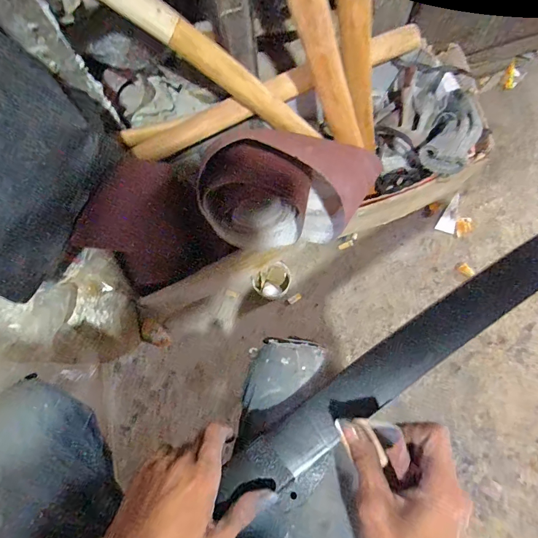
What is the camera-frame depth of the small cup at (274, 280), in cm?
64.0
